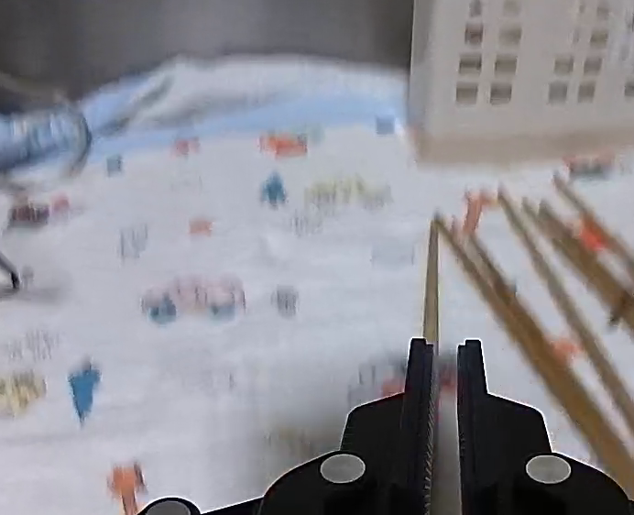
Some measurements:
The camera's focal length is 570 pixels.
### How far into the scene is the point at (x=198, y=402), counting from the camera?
0.233 meters

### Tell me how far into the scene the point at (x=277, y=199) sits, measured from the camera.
0.335 meters

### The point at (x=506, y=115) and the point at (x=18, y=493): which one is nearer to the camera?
the point at (x=18, y=493)

